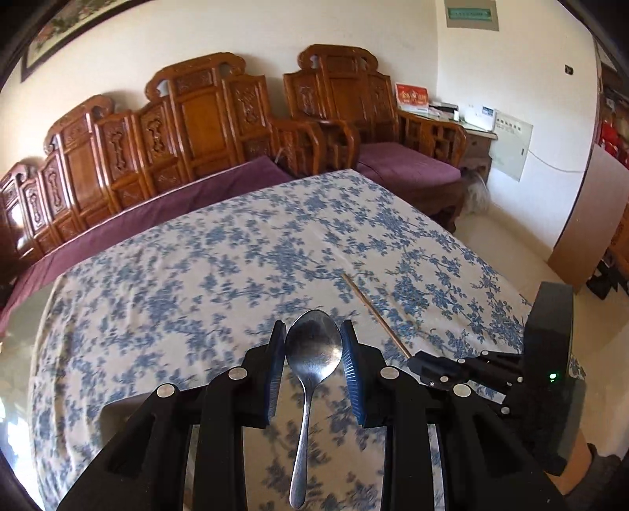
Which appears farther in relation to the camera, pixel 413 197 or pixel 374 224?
pixel 413 197

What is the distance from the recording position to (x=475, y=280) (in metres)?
0.349

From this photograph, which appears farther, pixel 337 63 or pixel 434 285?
pixel 337 63

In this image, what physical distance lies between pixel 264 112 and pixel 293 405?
1249mm

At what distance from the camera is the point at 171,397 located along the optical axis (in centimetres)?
6.3

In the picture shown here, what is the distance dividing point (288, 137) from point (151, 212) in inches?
26.03

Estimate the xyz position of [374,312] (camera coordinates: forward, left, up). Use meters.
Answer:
(0.315, -0.082, -0.061)

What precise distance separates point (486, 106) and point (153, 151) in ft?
6.619

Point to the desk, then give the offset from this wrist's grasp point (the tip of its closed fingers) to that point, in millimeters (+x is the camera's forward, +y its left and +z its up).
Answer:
[220, 267], offset (270, 163, 34)

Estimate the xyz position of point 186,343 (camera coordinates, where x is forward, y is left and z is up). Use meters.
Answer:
(0.292, 0.178, -0.106)

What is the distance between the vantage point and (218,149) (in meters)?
1.028

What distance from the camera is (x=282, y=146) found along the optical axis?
1003 millimetres

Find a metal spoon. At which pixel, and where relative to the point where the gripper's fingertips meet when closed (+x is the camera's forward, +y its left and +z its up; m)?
(311, 377), offset (-0.015, 0.001, -0.022)

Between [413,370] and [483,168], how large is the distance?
170.7cm

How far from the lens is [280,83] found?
1.016 meters

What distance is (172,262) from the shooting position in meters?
0.418

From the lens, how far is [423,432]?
0.166 ft

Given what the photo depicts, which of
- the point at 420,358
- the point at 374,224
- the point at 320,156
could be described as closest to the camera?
the point at 420,358

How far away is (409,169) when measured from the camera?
921 mm
